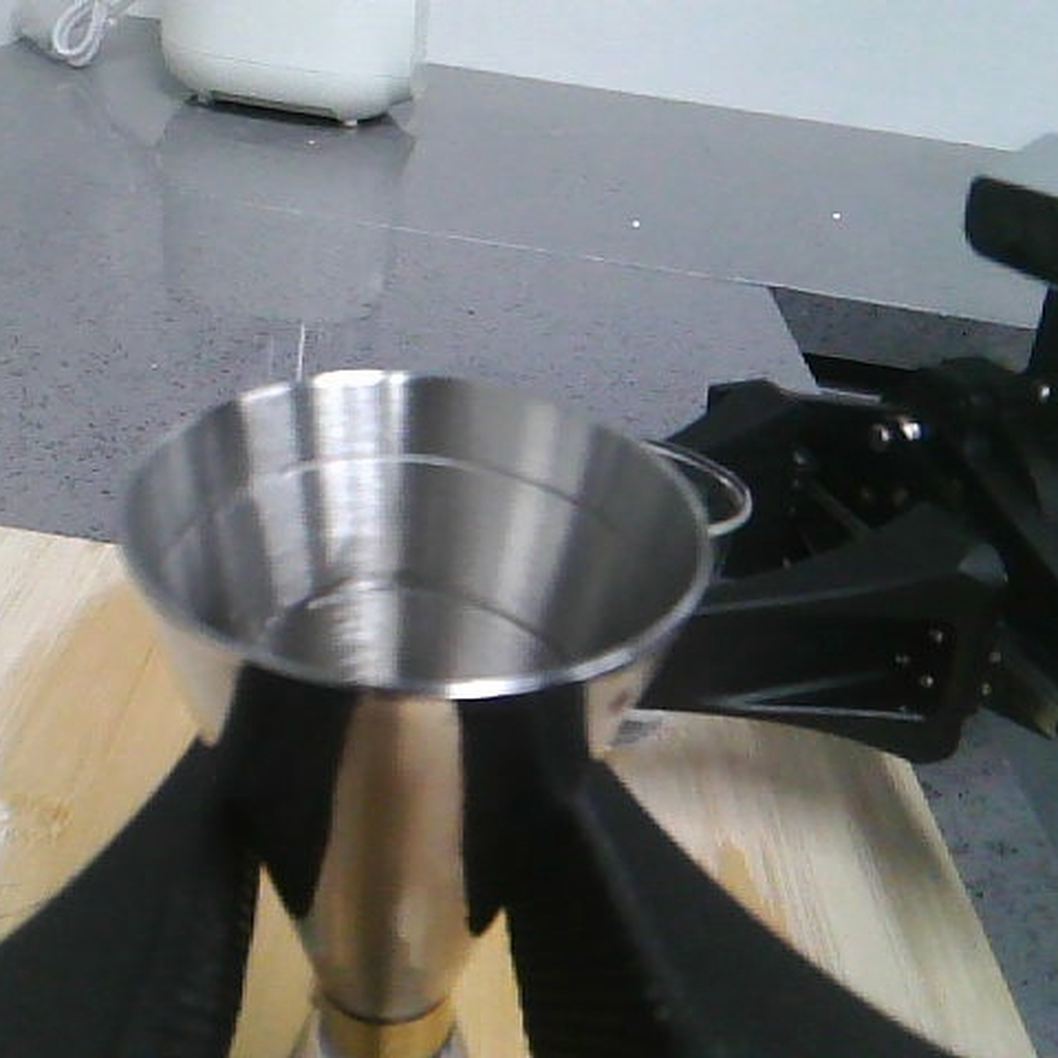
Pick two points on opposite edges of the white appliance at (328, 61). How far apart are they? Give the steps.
Actual span ≈ 19.9 cm
Opposite edges: (168, 61), (417, 61)
Apparent span = 417 - 168 = 249 px
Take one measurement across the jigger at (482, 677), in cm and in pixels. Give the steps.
Actual span ≈ 3.9 cm
Opposite edges: (222, 766), (696, 605)
Apparent span = sqrt((696 - 222)^2 + (766 - 605)^2) = 501 px
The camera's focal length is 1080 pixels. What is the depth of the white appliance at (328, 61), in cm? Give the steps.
Depth = focal length * actual span / apparent span = 1080 * 19.9 / 249 = 86.3 cm
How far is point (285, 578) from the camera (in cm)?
11.0
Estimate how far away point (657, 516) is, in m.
0.095
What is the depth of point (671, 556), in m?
0.091
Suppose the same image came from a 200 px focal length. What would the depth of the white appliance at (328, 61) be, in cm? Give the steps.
Depth = focal length * actual span / apparent span = 200 * 19.9 / 249 = 16.0 cm
